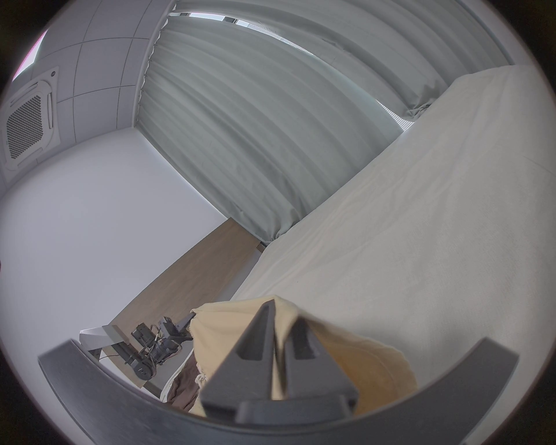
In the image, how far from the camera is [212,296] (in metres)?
0.956

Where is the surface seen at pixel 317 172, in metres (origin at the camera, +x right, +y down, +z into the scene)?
(0.266, -0.338, 0.969)

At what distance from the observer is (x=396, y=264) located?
0.658 ft

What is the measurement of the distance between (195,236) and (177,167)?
2.680ft

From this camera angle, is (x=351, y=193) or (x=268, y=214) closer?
(x=351, y=193)

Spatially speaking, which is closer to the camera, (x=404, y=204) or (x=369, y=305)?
(x=369, y=305)

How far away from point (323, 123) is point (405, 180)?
2.165 ft

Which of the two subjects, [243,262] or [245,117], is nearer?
[245,117]

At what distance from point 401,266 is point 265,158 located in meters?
1.080

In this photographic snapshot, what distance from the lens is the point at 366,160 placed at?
0.798 metres

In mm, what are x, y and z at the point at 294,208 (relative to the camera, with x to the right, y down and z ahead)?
(125, -113, 1148)

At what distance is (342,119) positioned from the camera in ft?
2.387

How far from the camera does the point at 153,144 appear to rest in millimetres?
1384

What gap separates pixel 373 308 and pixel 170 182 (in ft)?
5.989

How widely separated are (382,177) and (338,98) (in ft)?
1.861

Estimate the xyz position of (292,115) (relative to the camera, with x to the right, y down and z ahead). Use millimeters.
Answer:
(89, -673, 816)

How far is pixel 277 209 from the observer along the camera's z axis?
1238mm

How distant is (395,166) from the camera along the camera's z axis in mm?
437

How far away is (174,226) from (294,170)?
3.606 feet

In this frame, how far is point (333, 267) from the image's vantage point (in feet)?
1.153

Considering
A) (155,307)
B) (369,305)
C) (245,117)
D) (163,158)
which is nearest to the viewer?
(369,305)

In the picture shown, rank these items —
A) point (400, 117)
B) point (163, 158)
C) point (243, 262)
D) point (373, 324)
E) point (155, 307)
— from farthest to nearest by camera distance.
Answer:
point (163, 158) > point (243, 262) > point (155, 307) > point (400, 117) > point (373, 324)

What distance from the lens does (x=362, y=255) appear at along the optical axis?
0.292 meters
